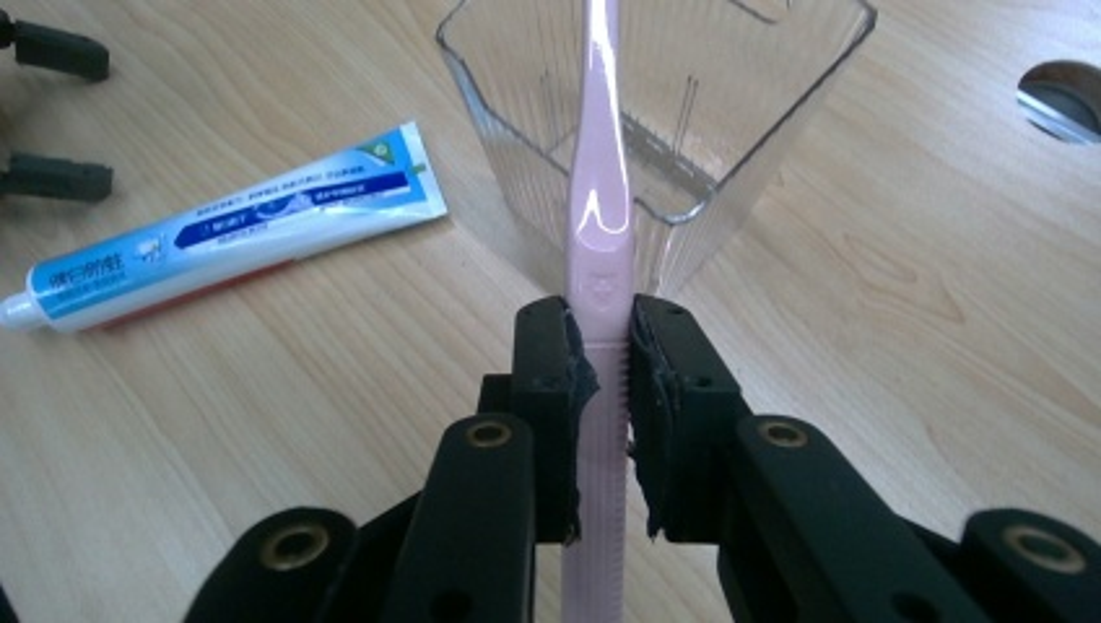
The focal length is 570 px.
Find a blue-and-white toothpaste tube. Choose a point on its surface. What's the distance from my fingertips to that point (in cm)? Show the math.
Where the fingertips would meet: pixel (594, 343), depth ≈ 11.2 cm
Blue-and-white toothpaste tube: pixel (357, 195), depth ≈ 27.4 cm
Forward = object depth − fingertip depth = 27.4 − 11.2 = 16.2 cm
Right of the fingertips ≈ -10.2 cm
Down from the fingertips ≈ -6.2 cm
Total distance = √(forward² + right² + down²) = √(16.2² + (-10.2)² + (-6.2)²) = 20.1 cm
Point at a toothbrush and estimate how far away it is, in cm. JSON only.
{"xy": [601, 237], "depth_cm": 9.4}
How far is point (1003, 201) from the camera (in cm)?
26.3
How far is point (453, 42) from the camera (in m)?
0.197
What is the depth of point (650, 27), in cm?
23.9
